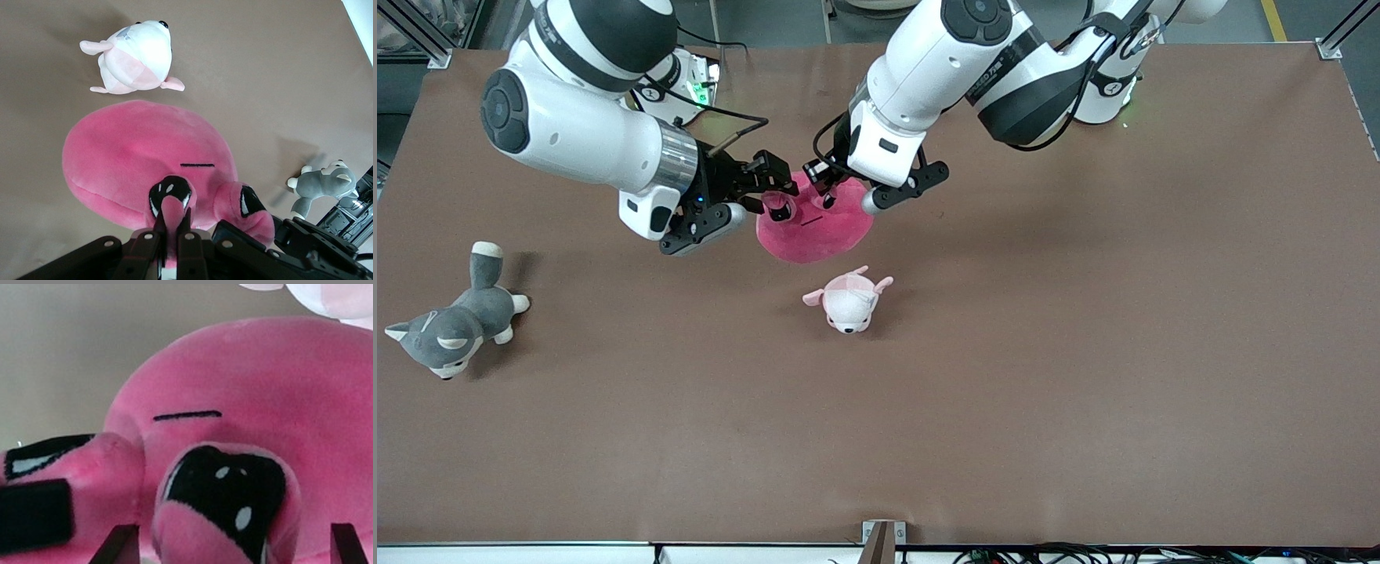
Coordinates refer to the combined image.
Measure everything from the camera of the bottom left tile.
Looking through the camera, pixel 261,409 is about eighteen centimetres away.
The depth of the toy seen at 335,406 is seventeen centimetres.
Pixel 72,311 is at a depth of eighty centimetres.
